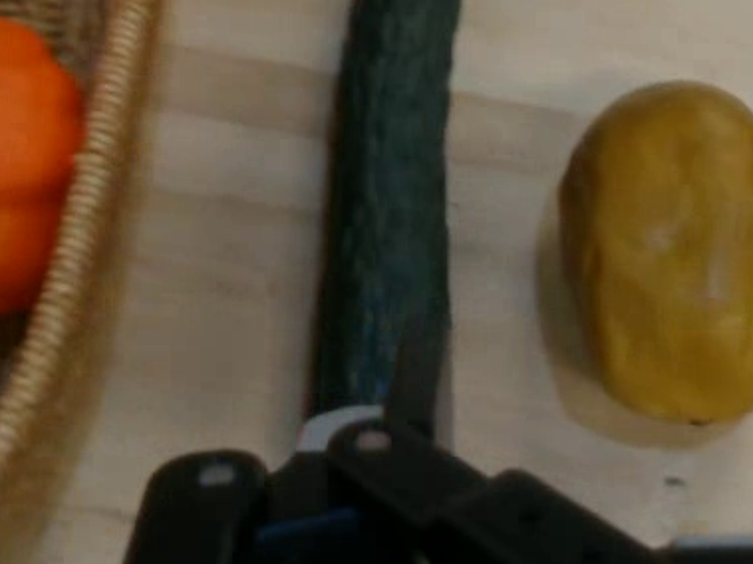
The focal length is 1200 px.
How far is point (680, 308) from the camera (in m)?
0.291
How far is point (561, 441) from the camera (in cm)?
32.7
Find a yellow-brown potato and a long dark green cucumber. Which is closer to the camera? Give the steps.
Yellow-brown potato: at (682, 263), depth ≈ 29.4 cm
Long dark green cucumber: at (388, 179), depth ≈ 32.7 cm
Compare the depths: 29.4 < 32.7
Closer: yellow-brown potato
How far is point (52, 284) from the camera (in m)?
0.272
